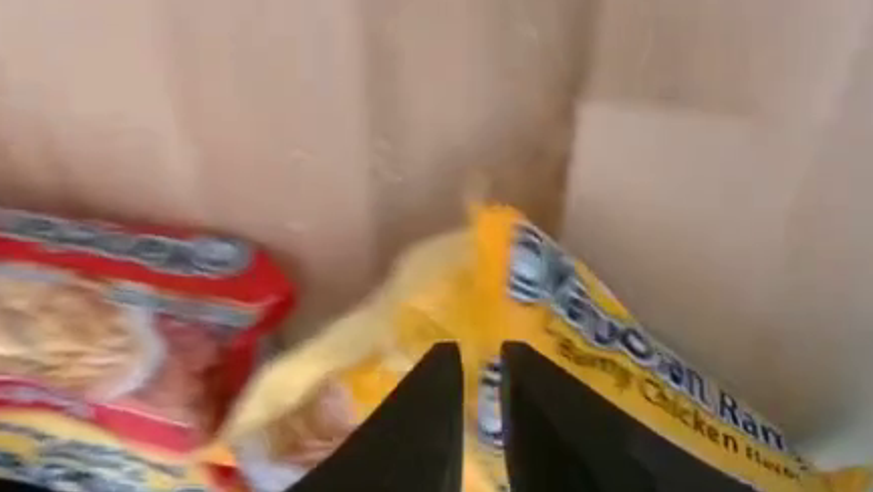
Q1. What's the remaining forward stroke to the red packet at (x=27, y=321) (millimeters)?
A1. Approximately 60 millimeters.

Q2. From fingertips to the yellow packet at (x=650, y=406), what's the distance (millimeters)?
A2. Close to 41 millimeters.

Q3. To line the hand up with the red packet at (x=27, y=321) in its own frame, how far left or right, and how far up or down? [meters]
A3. It's 0.12 meters left and 0.02 meters down in the gripper's frame.

